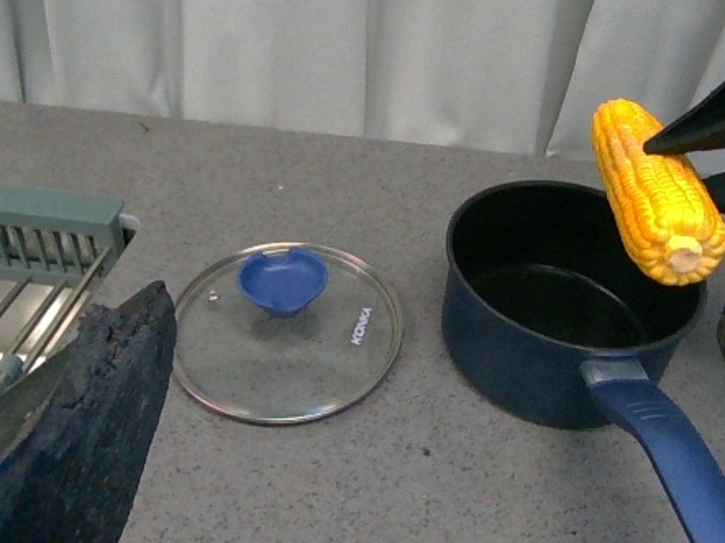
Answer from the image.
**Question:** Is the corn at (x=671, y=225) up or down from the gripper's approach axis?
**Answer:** down

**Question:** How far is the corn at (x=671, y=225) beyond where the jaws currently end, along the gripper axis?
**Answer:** 179 millimeters

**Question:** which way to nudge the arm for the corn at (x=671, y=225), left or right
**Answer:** right

